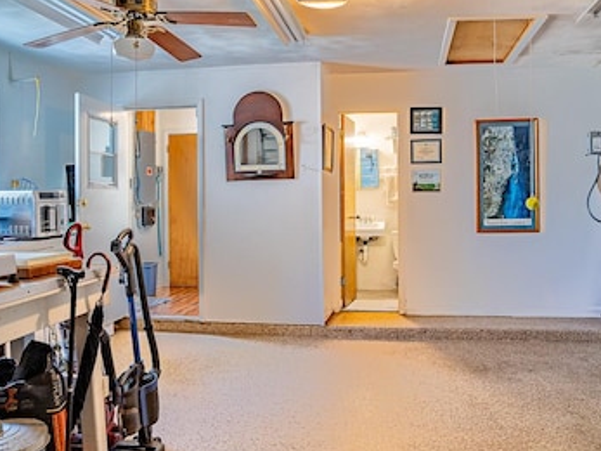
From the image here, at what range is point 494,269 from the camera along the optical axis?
548 cm

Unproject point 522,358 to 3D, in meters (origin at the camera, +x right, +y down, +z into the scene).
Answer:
(1.71, 1.01, 4.38)

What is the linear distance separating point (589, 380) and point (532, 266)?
1.74 metres

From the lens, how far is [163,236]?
7306mm

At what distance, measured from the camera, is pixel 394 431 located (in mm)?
3092

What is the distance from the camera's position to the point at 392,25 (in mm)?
4013

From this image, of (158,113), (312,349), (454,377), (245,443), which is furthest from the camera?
(158,113)

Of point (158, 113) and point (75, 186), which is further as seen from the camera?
point (158, 113)

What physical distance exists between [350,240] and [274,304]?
1.29 metres

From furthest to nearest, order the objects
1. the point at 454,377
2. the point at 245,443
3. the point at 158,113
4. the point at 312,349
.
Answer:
1. the point at 158,113
2. the point at 312,349
3. the point at 454,377
4. the point at 245,443

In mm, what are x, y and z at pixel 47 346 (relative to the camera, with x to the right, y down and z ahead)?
(-1054, 500, 2472)

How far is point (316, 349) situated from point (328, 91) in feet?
7.96

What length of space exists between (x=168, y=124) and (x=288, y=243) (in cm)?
304

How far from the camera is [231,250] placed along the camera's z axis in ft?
17.6

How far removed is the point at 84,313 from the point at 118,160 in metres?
3.01

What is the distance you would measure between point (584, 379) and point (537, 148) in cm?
235

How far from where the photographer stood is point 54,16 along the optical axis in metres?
3.64

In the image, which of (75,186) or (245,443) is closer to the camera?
(245,443)

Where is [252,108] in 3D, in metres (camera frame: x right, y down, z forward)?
(-0.44, -1.07, 5.21)

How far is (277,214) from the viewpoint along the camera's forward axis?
5248mm

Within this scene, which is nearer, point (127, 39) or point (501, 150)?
point (127, 39)

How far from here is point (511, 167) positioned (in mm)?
5411

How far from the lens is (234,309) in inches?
213
